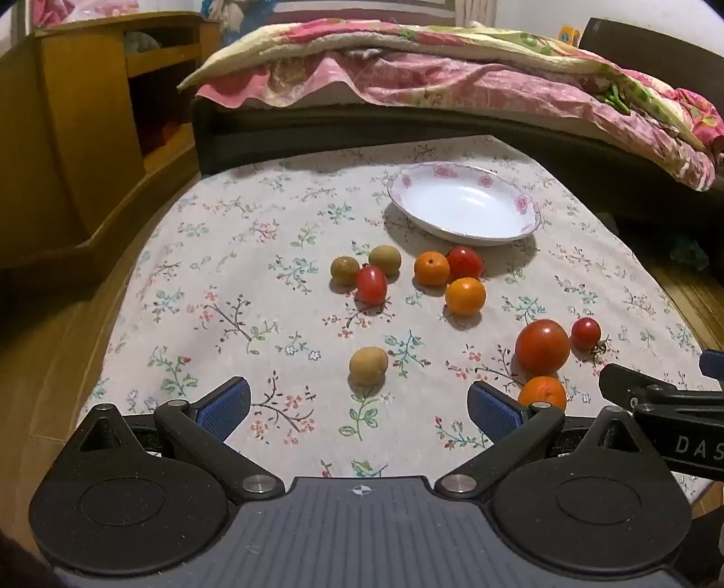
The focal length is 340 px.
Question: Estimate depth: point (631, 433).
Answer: It's about 6cm away.

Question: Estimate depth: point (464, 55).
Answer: It's about 47cm away.

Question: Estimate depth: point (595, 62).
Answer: It's about 49cm away.

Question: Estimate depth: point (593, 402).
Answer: It's about 22cm away.

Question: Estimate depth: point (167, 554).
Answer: It's about 4cm away.

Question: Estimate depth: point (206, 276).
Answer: It's about 30cm away.

